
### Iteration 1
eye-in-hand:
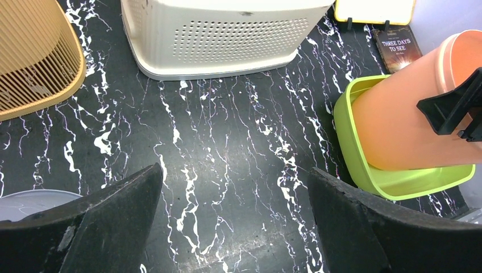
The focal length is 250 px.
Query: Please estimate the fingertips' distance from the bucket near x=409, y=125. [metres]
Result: 0.426 m

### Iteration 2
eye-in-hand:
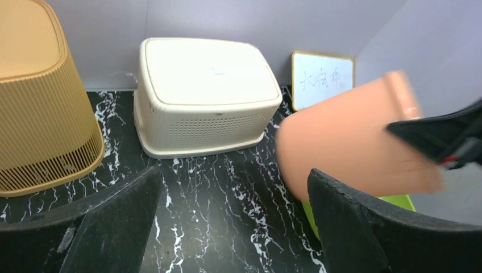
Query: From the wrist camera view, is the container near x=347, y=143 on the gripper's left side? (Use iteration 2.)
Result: No
